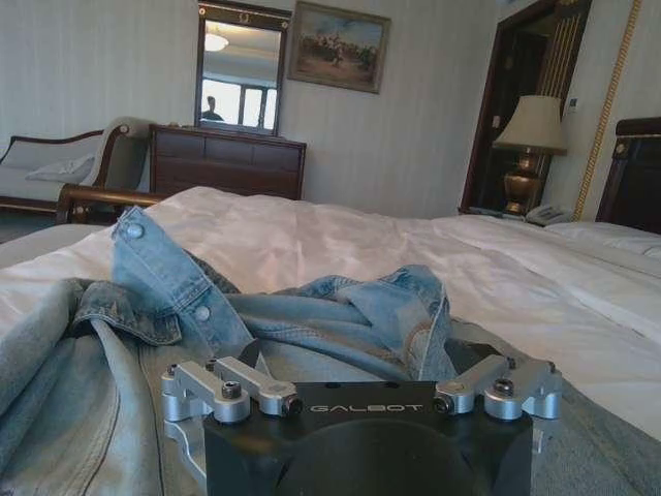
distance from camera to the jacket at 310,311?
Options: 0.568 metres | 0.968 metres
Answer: 0.568 metres
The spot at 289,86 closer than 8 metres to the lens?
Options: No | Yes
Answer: Yes
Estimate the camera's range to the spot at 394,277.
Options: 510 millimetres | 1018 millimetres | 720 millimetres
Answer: 510 millimetres
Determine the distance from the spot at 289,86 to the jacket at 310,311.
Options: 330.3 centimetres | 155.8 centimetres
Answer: 330.3 centimetres
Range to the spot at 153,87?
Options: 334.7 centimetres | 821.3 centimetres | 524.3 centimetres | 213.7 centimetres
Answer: 334.7 centimetres
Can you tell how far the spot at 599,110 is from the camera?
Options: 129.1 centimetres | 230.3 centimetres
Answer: 230.3 centimetres
